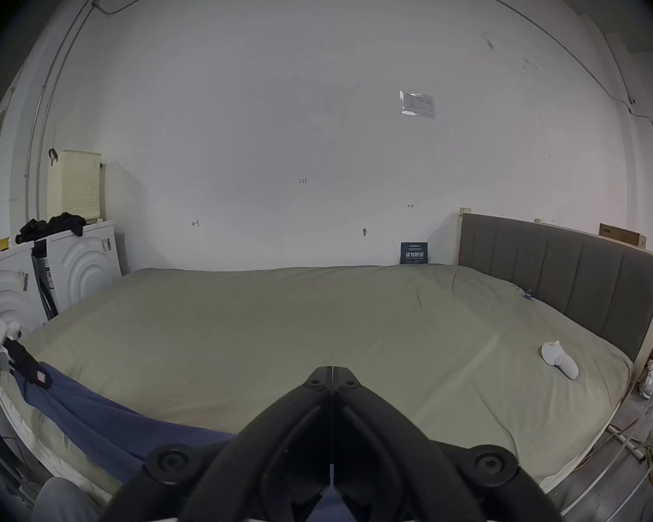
which nearer the spot at x=317, y=449 vs the spot at x=143, y=356:
the spot at x=317, y=449
closer one (the spot at x=445, y=178, the spot at x=220, y=303):
the spot at x=220, y=303
the spot at x=326, y=114 depth value:
1104 mm
depth to the spot at x=166, y=400:
312 mm
the spot at x=435, y=174 distance from viewpoint:
1208 mm
